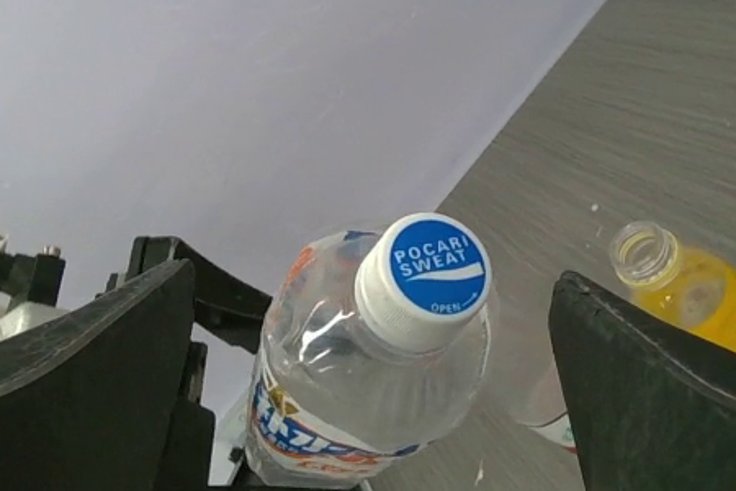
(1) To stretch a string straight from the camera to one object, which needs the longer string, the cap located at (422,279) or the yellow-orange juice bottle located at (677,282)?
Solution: The yellow-orange juice bottle.
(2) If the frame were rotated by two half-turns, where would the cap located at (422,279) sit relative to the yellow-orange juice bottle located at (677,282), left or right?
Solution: Left.
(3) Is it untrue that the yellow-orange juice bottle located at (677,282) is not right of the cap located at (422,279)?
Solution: Yes.
